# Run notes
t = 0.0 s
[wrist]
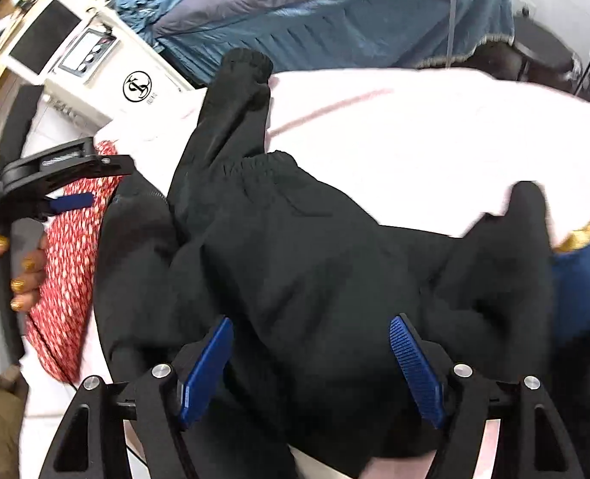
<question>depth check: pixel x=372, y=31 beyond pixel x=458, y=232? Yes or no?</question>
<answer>Yes.</answer>
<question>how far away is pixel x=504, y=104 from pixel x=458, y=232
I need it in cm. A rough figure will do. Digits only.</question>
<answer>20</answer>
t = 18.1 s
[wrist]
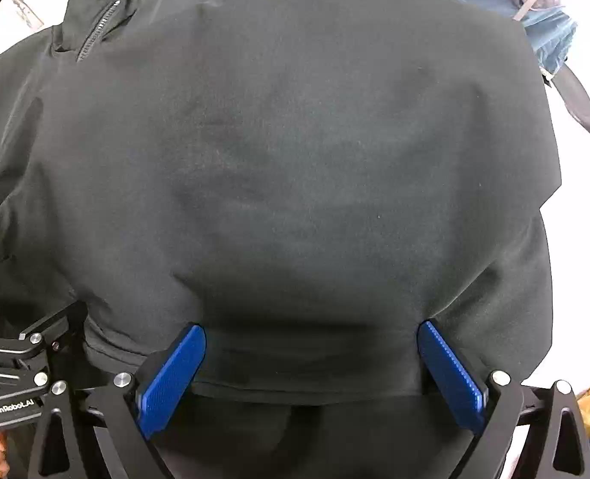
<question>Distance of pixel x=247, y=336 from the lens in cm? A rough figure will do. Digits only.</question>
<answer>11</answer>
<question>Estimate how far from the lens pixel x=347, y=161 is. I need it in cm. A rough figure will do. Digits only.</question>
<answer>10</answer>
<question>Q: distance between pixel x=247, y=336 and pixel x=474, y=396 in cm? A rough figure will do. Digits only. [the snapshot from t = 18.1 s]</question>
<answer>9</answer>
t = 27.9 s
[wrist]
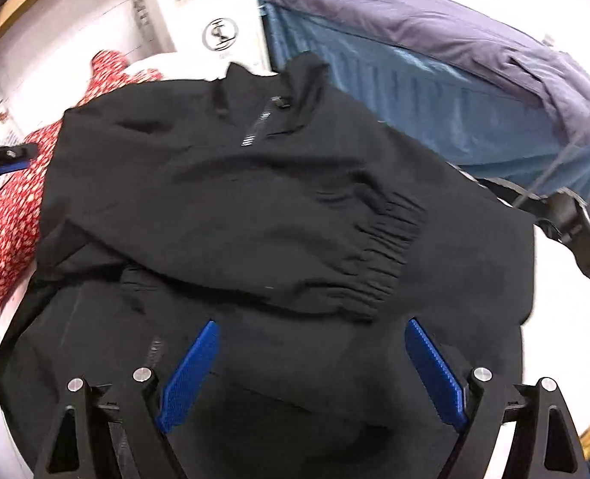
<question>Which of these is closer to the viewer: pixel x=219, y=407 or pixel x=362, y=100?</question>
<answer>pixel x=219, y=407</answer>
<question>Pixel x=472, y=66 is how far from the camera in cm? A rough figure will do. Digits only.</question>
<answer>45</answer>
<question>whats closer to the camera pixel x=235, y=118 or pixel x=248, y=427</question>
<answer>pixel x=248, y=427</answer>
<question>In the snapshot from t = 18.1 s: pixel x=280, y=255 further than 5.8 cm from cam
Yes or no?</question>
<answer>Yes.</answer>
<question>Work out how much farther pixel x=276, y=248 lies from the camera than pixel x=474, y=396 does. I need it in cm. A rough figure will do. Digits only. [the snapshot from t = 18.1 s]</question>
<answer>5</answer>
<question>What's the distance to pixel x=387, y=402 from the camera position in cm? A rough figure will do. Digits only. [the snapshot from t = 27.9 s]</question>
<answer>16</answer>
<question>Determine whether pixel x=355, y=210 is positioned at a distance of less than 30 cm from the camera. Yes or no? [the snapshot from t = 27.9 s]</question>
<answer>Yes.</answer>
